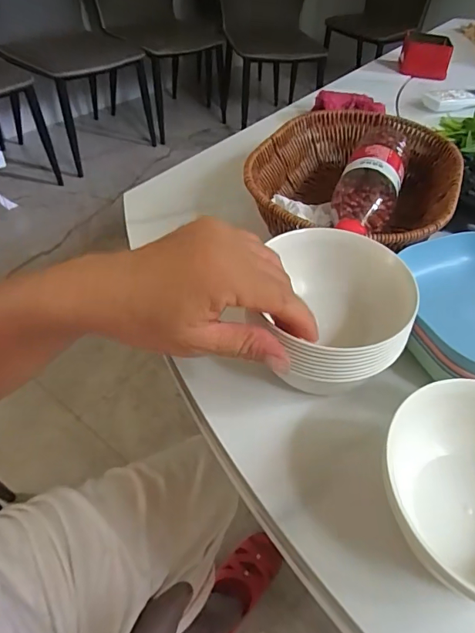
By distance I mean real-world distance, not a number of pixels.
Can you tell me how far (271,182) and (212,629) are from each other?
2.531 ft

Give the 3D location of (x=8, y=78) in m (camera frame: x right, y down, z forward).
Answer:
(-0.955, -1.014, 1.905)

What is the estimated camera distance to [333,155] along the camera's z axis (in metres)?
0.55

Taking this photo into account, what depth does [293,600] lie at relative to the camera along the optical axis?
0.90 meters

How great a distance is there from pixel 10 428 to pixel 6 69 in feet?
5.02

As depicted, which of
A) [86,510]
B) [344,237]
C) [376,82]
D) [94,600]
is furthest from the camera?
[376,82]

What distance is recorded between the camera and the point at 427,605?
23.9 centimetres

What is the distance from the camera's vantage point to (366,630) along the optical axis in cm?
23.4

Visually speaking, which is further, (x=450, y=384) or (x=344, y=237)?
(x=344, y=237)

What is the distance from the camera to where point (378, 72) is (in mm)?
838

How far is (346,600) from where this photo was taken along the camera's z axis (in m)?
0.24

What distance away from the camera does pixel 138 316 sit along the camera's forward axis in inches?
9.20

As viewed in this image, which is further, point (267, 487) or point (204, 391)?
point (204, 391)

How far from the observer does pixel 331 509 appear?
27.3 centimetres

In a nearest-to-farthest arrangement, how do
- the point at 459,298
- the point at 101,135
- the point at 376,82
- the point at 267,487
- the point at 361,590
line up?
the point at 361,590 → the point at 267,487 → the point at 459,298 → the point at 376,82 → the point at 101,135

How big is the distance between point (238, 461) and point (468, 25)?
4.770 feet

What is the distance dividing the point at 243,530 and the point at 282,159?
2.615 ft

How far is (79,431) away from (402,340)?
3.532ft

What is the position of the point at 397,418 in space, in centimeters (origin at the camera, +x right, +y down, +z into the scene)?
(9.1, 5.6, 24.9)

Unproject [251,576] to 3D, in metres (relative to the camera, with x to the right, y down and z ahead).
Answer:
(0.034, 0.471, 0.888)

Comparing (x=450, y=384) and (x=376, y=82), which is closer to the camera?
(x=450, y=384)

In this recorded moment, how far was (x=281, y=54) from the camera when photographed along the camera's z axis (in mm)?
2133

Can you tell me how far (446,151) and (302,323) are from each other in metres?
0.35
